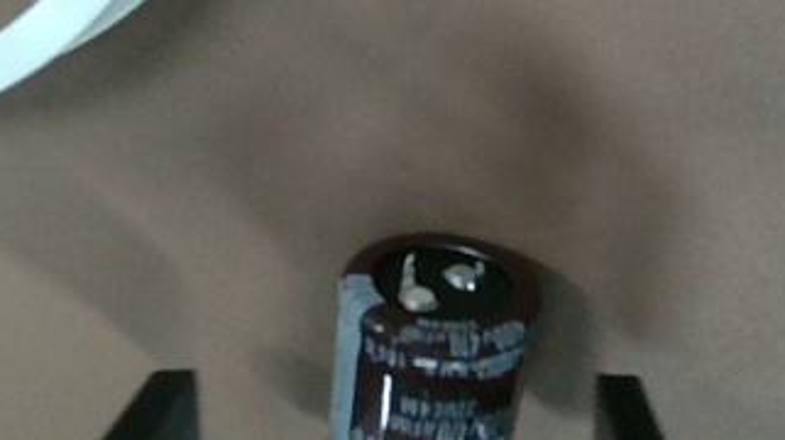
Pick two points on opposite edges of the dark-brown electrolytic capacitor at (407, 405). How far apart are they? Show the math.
Real size ≈ 2.8 cm
Opposite edges: (330, 390), (515, 426)
Size in pixels = √((515 - 330)² + (426 - 390)²) = 188 px
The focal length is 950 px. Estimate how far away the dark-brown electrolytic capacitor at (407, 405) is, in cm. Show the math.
Distance = focal length · real size / size in pixels = 950 · 2.8 / 188 = 14.1 cm
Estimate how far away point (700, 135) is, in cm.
14.5
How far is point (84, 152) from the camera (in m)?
0.165
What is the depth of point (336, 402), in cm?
14.6
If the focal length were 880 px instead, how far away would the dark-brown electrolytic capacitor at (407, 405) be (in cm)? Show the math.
Distance = focal length · real size / size in pixels = 880 · 2.8 / 188 = 13.1 cm
